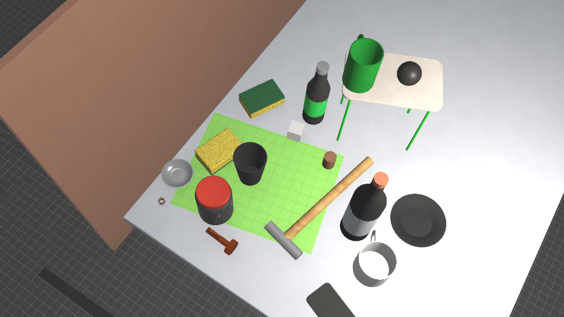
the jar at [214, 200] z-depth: 1.21 m
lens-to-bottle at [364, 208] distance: 1.14 m
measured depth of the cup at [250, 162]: 1.37 m
